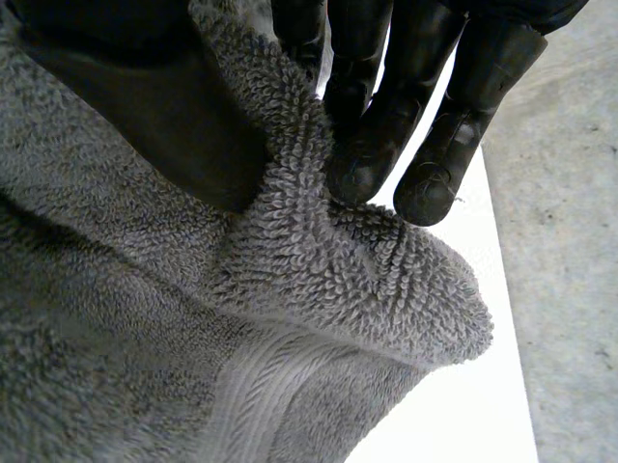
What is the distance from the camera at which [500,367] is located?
52.2 centimetres

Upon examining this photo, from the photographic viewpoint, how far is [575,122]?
21.77 inches

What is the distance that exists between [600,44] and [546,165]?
178mm

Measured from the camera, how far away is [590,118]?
54.2 cm

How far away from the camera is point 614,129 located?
0.523 metres

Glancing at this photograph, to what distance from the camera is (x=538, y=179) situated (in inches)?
22.92

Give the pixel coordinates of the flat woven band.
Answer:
(252,385)

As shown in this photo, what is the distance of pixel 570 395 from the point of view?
21.55 inches

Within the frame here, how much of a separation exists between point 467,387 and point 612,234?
1.029 feet

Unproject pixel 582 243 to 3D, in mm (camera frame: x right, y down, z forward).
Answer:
(399, 22, 543)

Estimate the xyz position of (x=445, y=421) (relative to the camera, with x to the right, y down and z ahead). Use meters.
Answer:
(0.135, 0.187, 0.365)

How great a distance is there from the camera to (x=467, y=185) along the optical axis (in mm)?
559

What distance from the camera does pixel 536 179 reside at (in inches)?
23.00

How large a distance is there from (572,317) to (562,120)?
29.3 cm

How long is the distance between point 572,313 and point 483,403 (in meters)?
0.221
